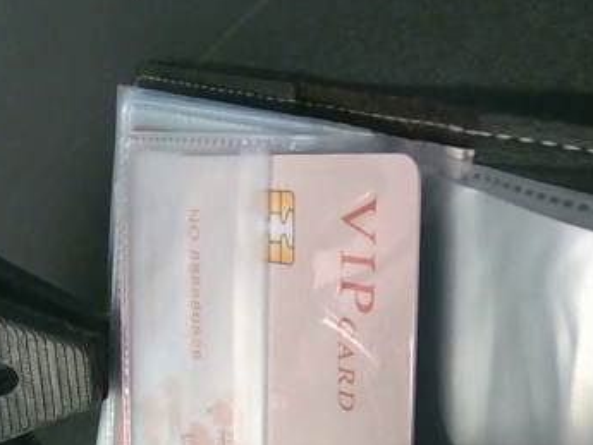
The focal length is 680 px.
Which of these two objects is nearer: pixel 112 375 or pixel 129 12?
pixel 112 375

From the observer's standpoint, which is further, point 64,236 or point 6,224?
point 6,224

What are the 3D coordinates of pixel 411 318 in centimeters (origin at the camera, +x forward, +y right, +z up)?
(8.8, 1.5, -1.3)

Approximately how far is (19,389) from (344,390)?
7.8cm

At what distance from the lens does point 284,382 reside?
0.347 feet

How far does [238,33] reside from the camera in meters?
0.137

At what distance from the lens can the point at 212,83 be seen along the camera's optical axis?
0.144m

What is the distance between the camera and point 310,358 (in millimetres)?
102

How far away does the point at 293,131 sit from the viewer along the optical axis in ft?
0.358

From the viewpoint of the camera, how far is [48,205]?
0.687 ft

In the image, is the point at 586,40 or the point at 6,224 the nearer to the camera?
the point at 586,40

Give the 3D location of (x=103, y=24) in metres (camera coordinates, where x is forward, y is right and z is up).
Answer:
(0.180, -0.047, 0.049)

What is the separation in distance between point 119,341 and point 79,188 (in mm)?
63

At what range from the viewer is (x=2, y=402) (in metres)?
0.142

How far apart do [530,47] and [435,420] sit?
0.052 m

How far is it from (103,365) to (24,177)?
100 mm

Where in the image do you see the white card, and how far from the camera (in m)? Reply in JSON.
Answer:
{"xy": [287, 325], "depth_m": 0.105}

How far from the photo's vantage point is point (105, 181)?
0.181 m
